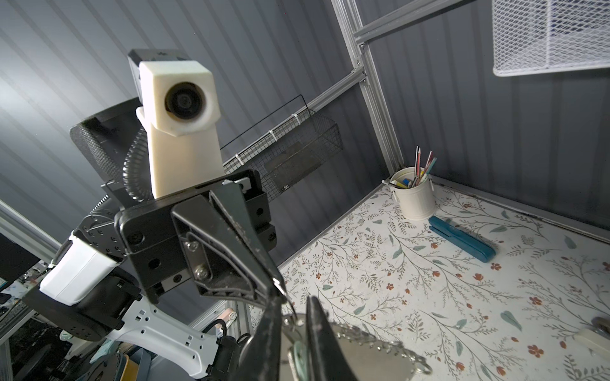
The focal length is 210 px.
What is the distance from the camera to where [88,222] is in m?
0.24

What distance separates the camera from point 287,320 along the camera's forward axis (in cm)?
8.7

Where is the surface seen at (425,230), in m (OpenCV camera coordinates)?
(0.360, 0.116, 0.584)

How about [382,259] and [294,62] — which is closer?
[382,259]

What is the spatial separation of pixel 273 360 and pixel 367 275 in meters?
0.58

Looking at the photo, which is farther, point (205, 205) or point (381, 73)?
point (381, 73)

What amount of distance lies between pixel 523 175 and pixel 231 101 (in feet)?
2.44

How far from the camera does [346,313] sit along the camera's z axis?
1.734 feet

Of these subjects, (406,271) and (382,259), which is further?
(382,259)

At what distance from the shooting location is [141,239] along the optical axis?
0.13 meters

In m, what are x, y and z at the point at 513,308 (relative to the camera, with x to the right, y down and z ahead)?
(0.396, 0.207, 0.385)

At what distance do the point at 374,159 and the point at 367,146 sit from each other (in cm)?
6.1

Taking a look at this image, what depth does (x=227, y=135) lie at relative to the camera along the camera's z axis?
63.2cm

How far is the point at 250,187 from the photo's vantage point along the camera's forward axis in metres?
0.19

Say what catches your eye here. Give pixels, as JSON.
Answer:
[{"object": "keys", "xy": [297, 358]}]

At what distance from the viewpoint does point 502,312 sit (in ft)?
1.27

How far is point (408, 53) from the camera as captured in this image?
1.844 feet

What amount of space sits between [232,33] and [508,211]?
805 millimetres
